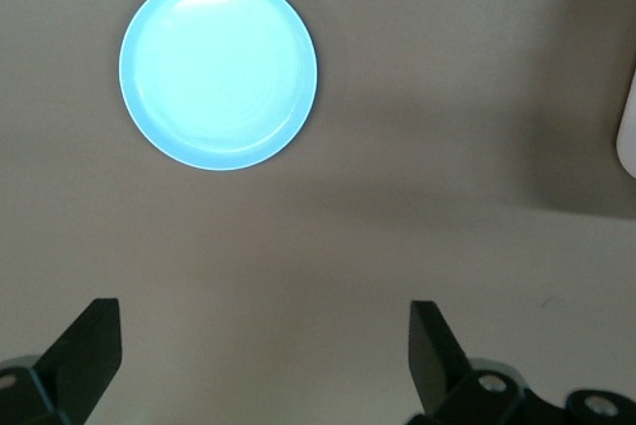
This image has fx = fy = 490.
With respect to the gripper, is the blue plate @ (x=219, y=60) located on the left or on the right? left
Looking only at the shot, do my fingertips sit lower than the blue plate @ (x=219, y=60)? yes
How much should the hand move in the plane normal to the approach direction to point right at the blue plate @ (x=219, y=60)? left 63 millimetres; up 113 millimetres
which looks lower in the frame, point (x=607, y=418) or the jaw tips point (x=607, y=418)
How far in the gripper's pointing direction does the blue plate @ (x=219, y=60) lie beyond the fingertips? 317 millimetres
